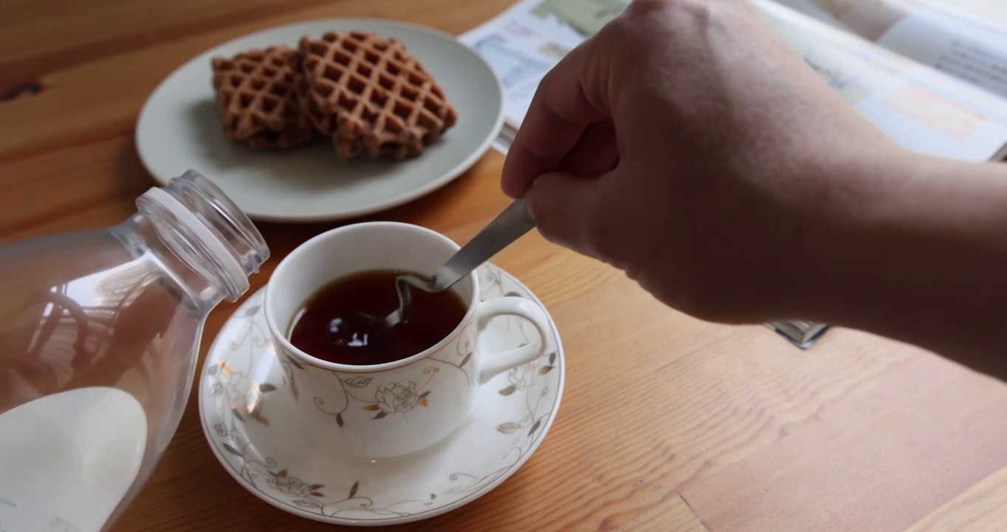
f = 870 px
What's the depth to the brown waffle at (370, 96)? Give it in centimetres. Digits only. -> 49.8
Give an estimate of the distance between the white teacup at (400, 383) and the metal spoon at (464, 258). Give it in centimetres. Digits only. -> 5.6
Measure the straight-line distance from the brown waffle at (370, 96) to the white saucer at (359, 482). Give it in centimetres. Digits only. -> 24.5
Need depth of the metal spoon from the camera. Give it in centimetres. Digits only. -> 33.8
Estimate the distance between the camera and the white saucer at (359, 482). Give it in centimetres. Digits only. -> 33.3
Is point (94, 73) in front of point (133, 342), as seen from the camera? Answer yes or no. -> No
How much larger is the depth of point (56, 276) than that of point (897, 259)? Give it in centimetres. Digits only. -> 8.1
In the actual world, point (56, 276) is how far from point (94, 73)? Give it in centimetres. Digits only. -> 30.7
